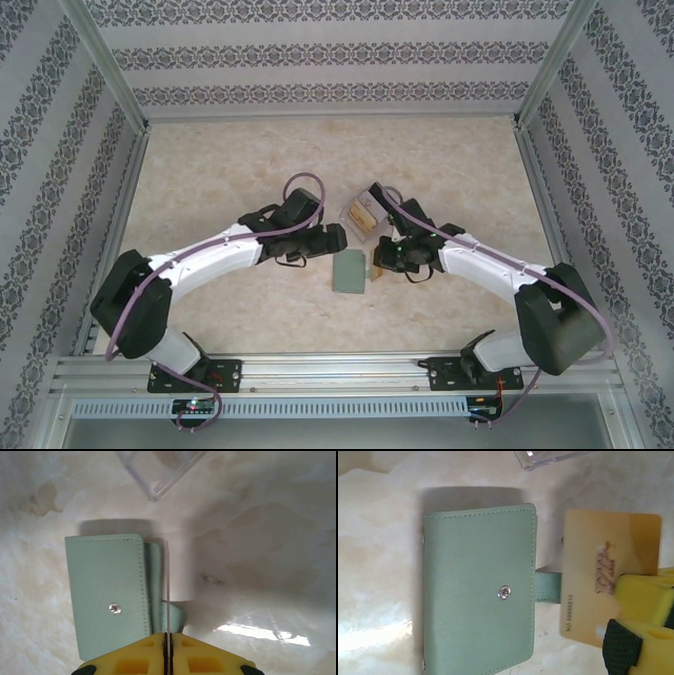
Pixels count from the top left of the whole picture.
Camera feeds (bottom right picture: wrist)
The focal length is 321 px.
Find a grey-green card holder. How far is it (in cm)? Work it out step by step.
Pixel: (478, 594)
Endpoints: (491, 509), (492, 674)
Span in the image = sqrt((492 - 491)^2 + (674 - 509)^2) = 165 px
Real span ≈ 10.3 cm
Depth = focal length * real span / span in the image = 321 * 10.3 / 165 = 20.0 cm
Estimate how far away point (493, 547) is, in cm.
18.6
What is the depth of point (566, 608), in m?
0.208
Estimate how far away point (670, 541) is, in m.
0.294
